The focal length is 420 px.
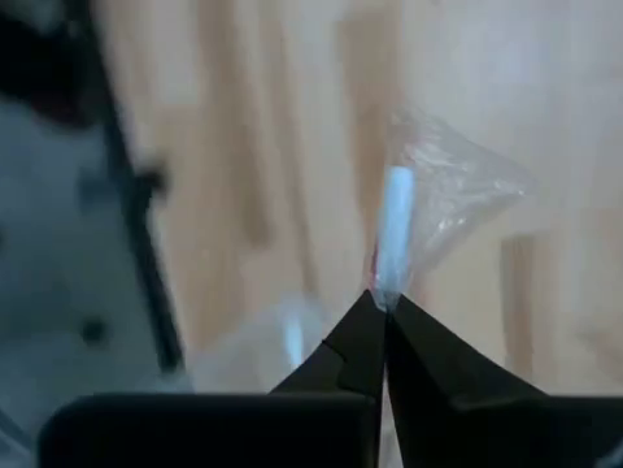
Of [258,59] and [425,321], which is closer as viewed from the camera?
[425,321]

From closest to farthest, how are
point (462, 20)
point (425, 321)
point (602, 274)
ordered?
point (425, 321) < point (462, 20) < point (602, 274)

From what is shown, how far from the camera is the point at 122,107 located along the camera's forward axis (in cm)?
28.2

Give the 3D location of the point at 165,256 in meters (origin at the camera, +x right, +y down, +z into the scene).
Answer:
(-0.101, 0.016, 0.302)

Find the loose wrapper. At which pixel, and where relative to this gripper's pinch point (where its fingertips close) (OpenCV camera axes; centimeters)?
(466,189), offset (8.1, -4.8, 15.7)

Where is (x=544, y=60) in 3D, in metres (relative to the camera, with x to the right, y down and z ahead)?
(0.140, -0.104, 0.243)

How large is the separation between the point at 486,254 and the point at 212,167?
0.623ft

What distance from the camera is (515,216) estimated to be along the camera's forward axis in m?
0.265

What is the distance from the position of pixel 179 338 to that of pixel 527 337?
9.77 inches

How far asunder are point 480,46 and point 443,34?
0.078 feet

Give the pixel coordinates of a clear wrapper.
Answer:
(395, 221)

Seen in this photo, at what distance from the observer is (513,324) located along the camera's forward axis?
0.923 feet

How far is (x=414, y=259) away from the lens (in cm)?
28.0

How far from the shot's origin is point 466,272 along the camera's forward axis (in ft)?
0.910

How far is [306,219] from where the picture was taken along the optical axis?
28.3 centimetres

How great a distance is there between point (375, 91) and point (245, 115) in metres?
0.083

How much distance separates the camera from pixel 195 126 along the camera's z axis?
0.279m

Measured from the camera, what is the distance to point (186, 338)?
315mm
